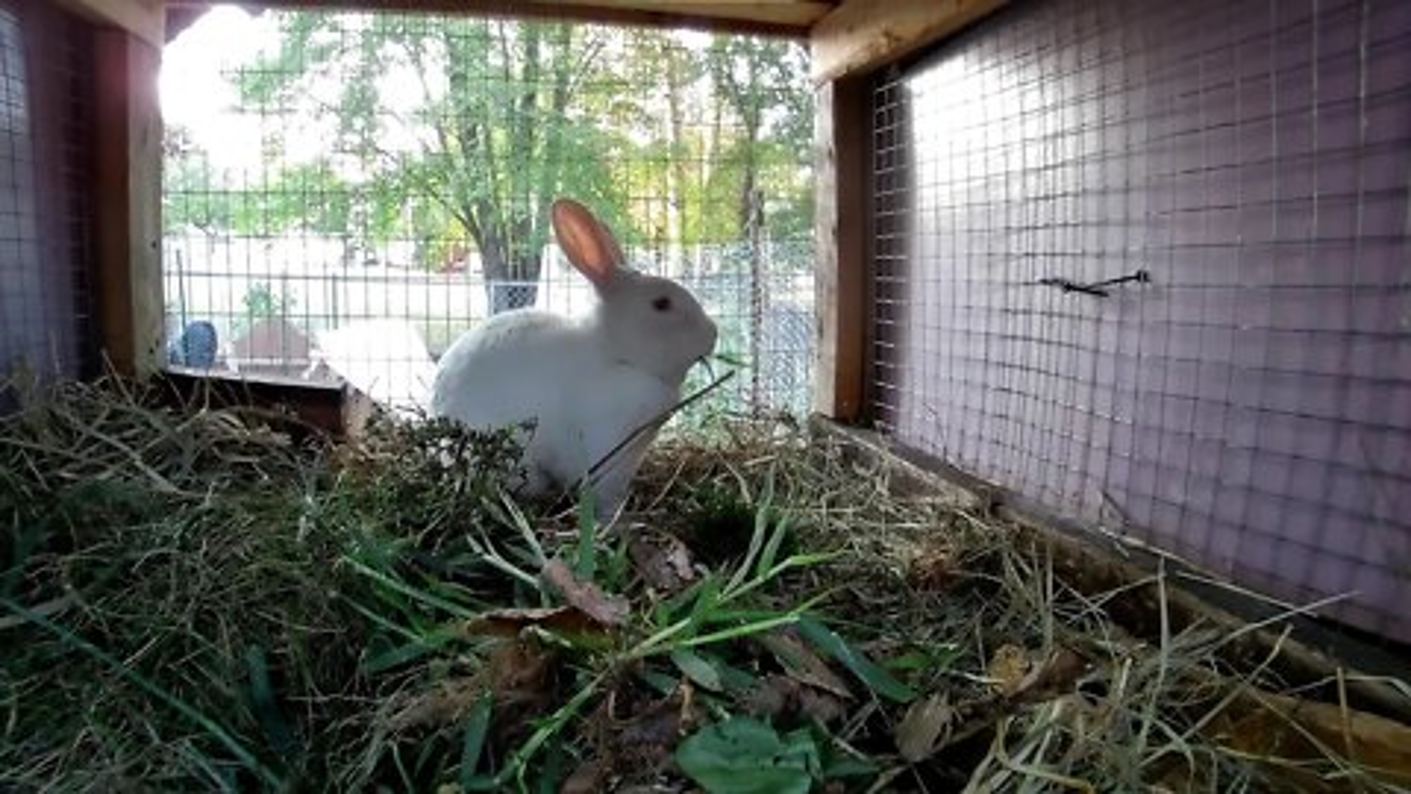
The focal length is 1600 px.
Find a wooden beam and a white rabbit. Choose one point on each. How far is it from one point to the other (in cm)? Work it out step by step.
Wooden beam: at (127, 201), depth: about 177.9 cm
White rabbit: at (580, 369), depth: about 165.0 cm
Difference in the image plane: about 54.6 cm
Depth difference = 177.9 - 165.0 = 12.9 cm
Straight-line distance = sqrt(difference in the image plane^2 + depth difference^2) = sqrt(54.6^2 + 12.9^2) = 56.1 cm
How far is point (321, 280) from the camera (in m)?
2.661
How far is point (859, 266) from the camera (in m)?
1.931
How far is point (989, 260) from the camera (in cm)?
166.6
